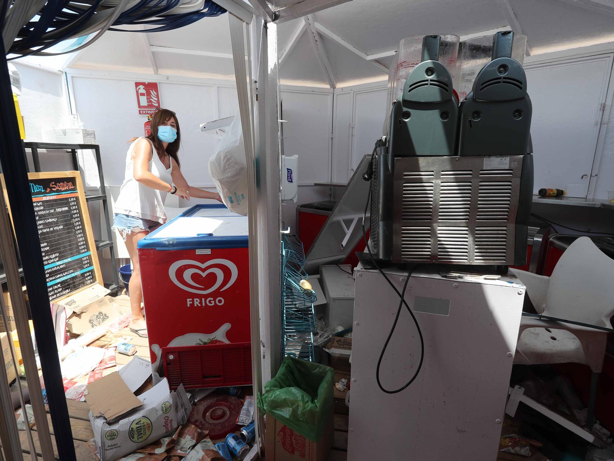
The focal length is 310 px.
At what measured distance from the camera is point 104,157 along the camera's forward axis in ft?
10.0

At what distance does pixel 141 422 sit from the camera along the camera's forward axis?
56.3 inches

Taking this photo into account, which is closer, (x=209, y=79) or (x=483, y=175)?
(x=483, y=175)

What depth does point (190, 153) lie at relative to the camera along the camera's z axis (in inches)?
129

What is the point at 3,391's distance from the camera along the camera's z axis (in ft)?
2.13

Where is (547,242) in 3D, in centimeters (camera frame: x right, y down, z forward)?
(179, 9, 238)

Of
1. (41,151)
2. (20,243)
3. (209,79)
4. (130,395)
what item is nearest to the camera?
(20,243)

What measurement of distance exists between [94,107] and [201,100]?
1.02 metres

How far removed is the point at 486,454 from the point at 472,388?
0.29 m

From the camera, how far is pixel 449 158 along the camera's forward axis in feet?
3.39

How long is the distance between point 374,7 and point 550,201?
6.99 feet

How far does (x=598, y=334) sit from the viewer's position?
53.6 inches

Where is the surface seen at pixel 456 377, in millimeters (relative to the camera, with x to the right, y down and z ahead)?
(552, 543, 1172)

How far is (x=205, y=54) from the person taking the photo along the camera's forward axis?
3.06m

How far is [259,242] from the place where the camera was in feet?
4.86

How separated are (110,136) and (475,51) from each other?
3.18 metres

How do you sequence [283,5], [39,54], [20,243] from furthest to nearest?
[283,5]
[39,54]
[20,243]

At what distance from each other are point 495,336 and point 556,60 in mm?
2762

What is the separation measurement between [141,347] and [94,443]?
0.79 m

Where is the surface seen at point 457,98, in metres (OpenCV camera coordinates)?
(0.51, -0.45, 1.09)

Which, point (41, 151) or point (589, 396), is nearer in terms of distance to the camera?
point (589, 396)

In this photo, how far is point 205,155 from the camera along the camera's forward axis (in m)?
3.34

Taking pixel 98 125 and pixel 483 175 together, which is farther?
pixel 98 125
